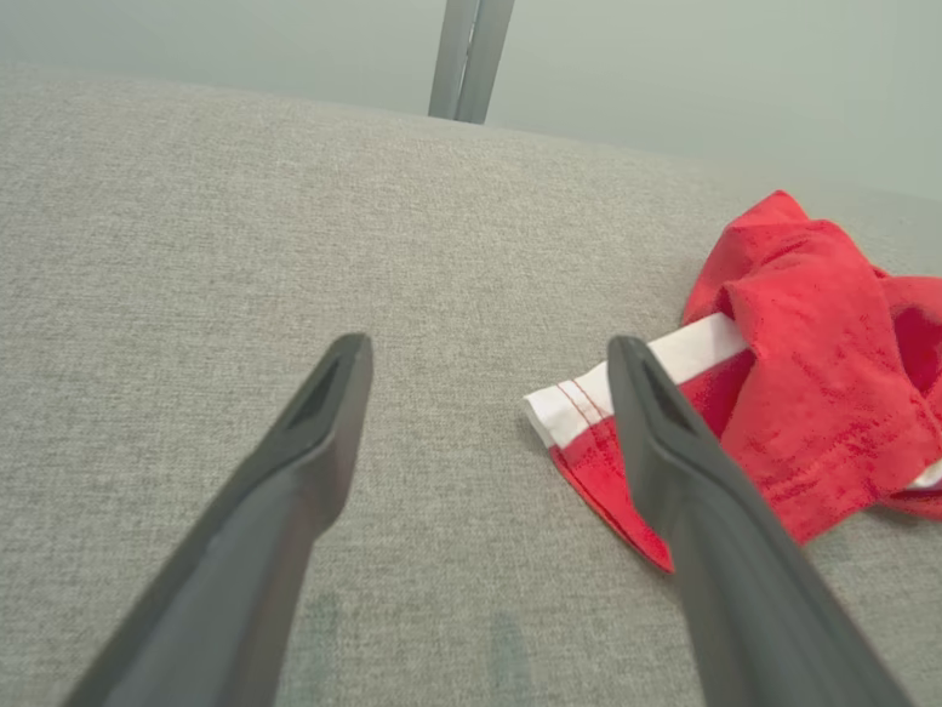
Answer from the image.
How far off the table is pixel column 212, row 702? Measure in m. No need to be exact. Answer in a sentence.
Its height is 0.09 meters.
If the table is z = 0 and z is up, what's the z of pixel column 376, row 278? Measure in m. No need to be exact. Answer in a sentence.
Its height is 0.00 meters.
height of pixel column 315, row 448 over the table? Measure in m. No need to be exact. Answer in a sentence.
Its height is 0.09 meters.
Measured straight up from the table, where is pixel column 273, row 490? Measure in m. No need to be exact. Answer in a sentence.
It's 0.09 meters up.
